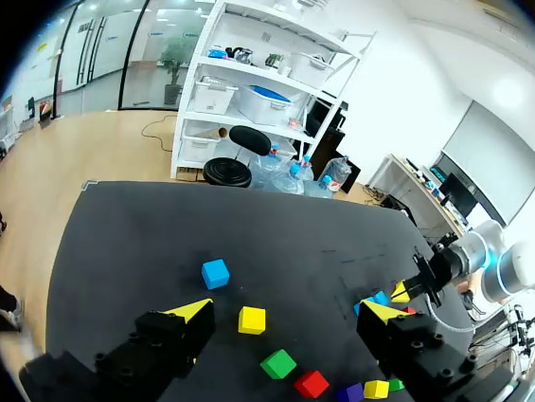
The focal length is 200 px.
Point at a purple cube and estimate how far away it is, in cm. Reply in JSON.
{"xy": [348, 395], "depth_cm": 19.7}
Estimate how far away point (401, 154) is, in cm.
257.8
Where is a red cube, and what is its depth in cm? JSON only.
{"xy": [311, 384], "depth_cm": 19.8}
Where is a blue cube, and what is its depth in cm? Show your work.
Position in the image: (216, 275)
Opposite edges: (211, 261), (219, 287)
Apparent size = √((219 - 211)² + (287 - 261)²) = 27 px
Actual size ≈ 3.8 cm
Depth = focal length · actual size / apparent size = 200 · 3.8 / 27 = 28.1 cm
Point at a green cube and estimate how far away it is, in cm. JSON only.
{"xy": [279, 363], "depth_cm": 20.7}
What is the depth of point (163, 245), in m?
0.28
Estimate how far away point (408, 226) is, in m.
0.78
